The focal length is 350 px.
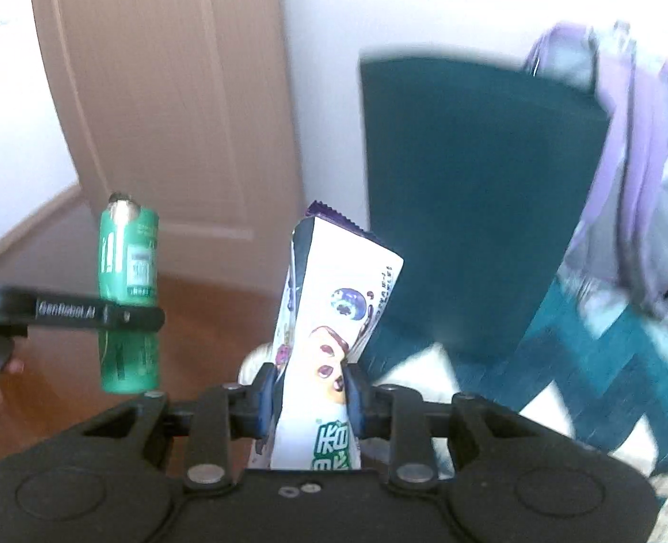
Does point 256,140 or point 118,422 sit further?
point 256,140

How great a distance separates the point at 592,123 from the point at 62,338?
132.7cm

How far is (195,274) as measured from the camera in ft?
3.652

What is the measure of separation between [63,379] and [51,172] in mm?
1562

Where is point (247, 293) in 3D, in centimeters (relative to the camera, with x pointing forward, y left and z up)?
(103.3, 25.5, -6.5)

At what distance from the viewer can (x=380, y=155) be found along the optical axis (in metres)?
0.299

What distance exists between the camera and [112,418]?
0.234 ft

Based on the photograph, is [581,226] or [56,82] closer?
[581,226]

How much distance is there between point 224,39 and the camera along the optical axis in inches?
23.10

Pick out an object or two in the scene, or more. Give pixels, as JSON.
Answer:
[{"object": "white wrapper", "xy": [333, 307]}]

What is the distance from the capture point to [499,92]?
0.199 metres

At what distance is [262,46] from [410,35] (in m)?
0.293

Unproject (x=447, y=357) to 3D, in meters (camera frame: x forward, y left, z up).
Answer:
(0.385, -0.131, -0.097)

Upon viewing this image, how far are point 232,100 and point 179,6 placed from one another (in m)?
0.261

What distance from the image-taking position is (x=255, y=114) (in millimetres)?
695

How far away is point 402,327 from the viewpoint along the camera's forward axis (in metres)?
0.418

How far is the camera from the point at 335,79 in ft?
2.358

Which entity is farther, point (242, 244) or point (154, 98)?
point (242, 244)
